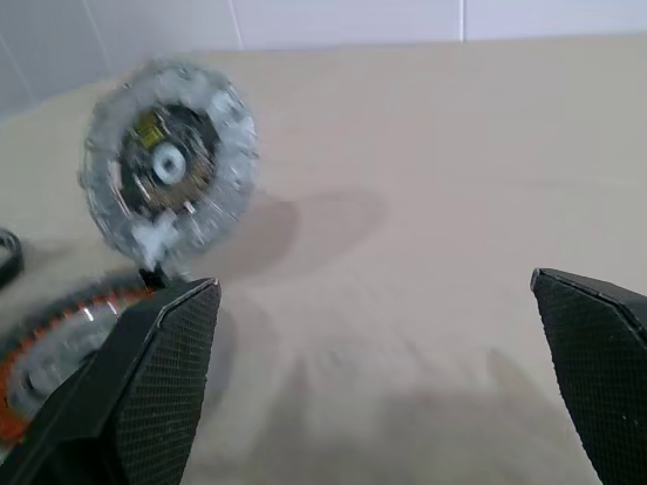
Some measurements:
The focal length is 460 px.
Input: Could you estimate how far the point at (237,391) is from the camera?
a: 18 cm b: 36 cm
Output: a
Input: Give the depth of the point at (366,315) relative to the camera.
a: 11 cm b: 20 cm
Output: b
Input: Of the point at (174,223) and the point at (315,403), which one is farther from the camera?
a: the point at (315,403) b: the point at (174,223)
Output: b
Input: Which of the point at (140,254) and the point at (217,443) is at the greater distance from the camera?
a: the point at (140,254) b: the point at (217,443)
Output: a
